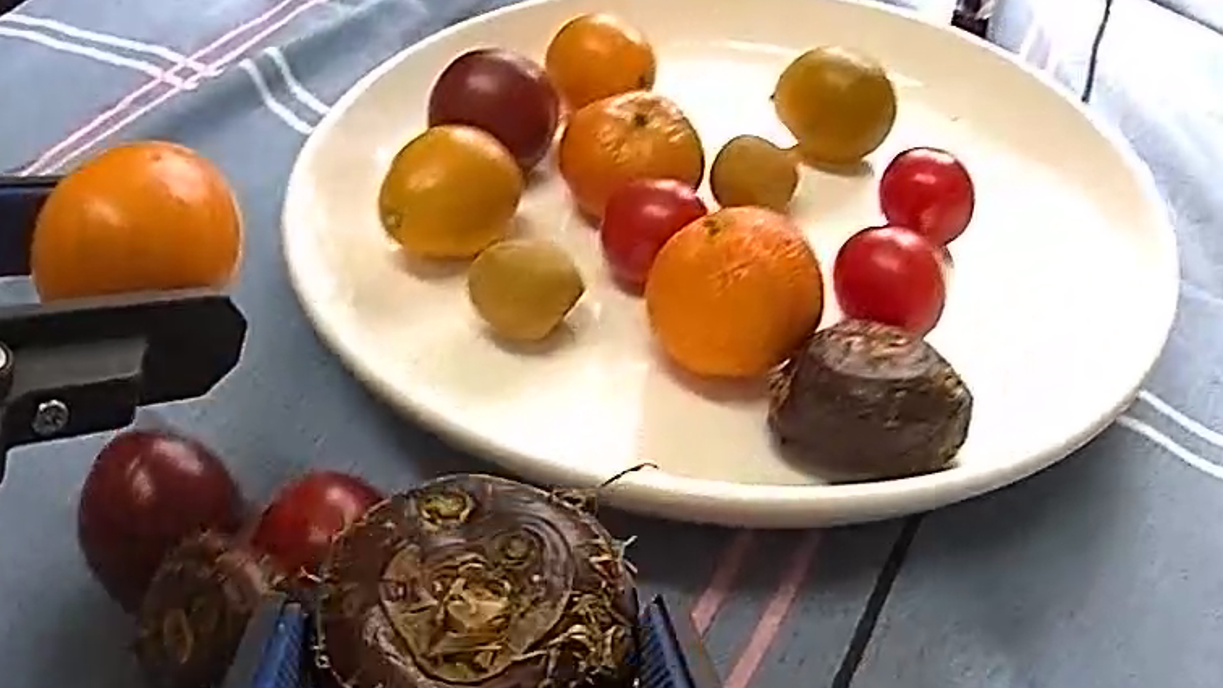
Of the mandarin at (733, 285) and the dark brown fruit at (473, 607), the one farther from the camera is the mandarin.
Measured across, the mandarin at (733, 285) comes to 43 mm.
Judging by eye, the red tomato at (922, 183) is 260 mm from the camera.
Looking through the camera, the white plate at (1066, 264) is about 253 mm away.
